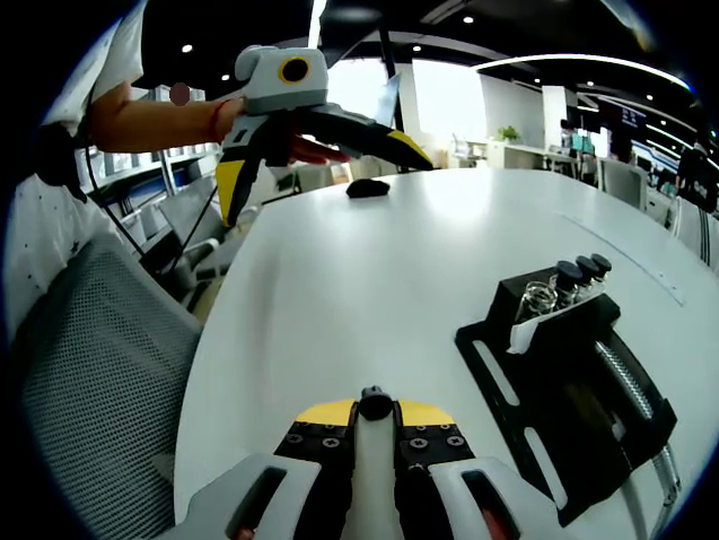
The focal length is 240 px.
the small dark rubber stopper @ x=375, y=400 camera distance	11.4 centimeters
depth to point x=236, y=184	12.5 centimeters
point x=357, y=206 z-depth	44.6 centimeters
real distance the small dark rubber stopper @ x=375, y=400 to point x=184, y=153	256.3 centimeters
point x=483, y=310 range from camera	17.2 centimeters
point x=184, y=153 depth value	162.9 centimeters
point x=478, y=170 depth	69.8 centimeters
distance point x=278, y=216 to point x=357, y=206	17.3 centimeters
